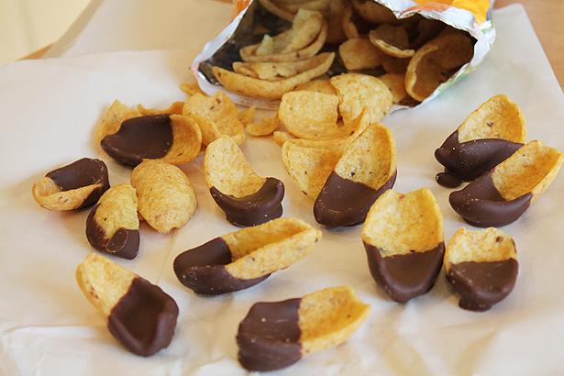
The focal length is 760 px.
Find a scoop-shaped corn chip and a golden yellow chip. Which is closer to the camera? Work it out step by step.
Scoop-shaped corn chip: pixel (245, 257), depth ≈ 21.9 cm
Golden yellow chip: pixel (275, 85), depth ≈ 31.2 cm
Comparison: 21.9 < 31.2
Closer to the camera: scoop-shaped corn chip
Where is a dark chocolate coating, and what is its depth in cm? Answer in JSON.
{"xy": [210, 270], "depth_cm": 22.2}
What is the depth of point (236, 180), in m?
0.269
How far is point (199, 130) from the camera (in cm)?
28.5
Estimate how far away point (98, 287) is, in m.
0.217
